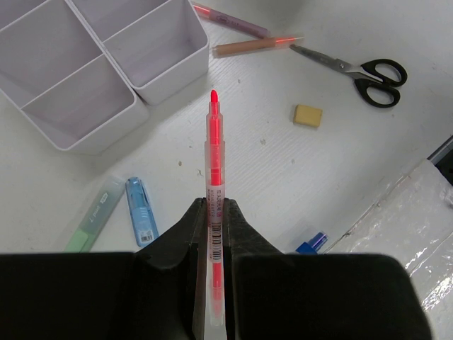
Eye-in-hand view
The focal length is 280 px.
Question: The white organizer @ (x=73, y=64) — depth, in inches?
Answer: About 12.4 inches.

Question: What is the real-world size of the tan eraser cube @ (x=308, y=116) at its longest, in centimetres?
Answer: About 3.4 centimetres.

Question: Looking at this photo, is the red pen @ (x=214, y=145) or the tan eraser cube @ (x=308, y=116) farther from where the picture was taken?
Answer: The tan eraser cube.

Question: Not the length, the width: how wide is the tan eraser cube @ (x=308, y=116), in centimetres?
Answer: About 2.2 centimetres.

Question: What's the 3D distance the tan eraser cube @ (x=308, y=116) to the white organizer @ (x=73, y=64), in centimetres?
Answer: About 28.6 centimetres.

